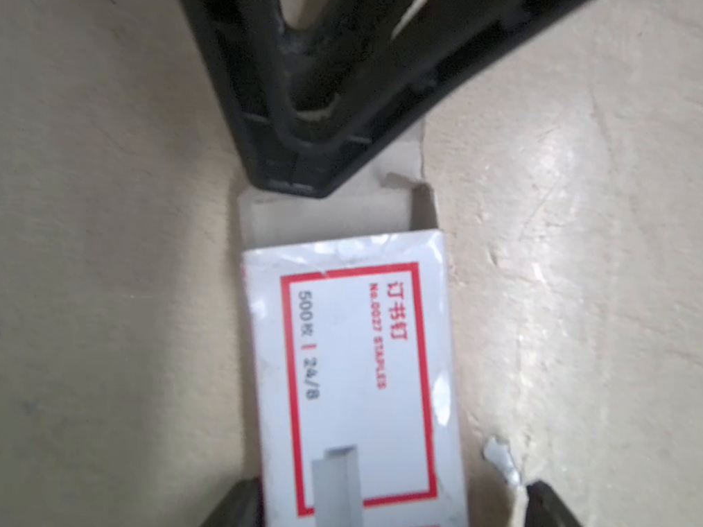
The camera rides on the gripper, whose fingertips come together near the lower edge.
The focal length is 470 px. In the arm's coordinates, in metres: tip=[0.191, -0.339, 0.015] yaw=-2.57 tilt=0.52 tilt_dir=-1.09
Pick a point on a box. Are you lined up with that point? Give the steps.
Box: at (346, 300)
Where the gripper would land: (388, 511)
Error right in the picture ~ -0.007 m
Error up in the picture ~ 0.040 m
Picture right, in the arm's axes = (cos(yaw), sin(yaw)) = (cos(-2.57), sin(-2.57)) = (-0.841, -0.541)
Picture up, in the arm's axes = (-sin(yaw), cos(yaw)) = (0.541, -0.841)
Move = error right * picture right + error up * picture up = -0.007 * (-0.841, -0.541) + 0.040 * (0.541, -0.841) = (0.028, -0.030) m
New position = tip + move = (0.191, -0.339) + (0.028, -0.030) = (0.219, -0.369) m
Distance to move = sqrt(0.028**2 + (-0.030)**2) = 0.041 m
Lined up (within 0.02 m)? 0.041 >= 0.02, so no
